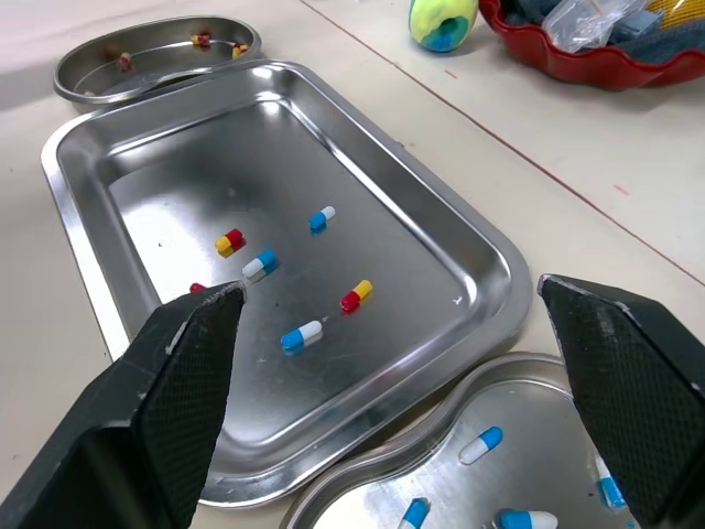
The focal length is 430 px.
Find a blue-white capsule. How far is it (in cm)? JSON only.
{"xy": [292, 341], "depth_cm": 22.7}
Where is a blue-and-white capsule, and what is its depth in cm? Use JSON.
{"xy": [490, 438], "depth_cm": 19.4}
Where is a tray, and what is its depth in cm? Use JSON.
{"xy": [250, 148], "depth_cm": 33.2}
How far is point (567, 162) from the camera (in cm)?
31.7
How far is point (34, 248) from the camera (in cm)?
26.2
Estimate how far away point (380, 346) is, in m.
0.23
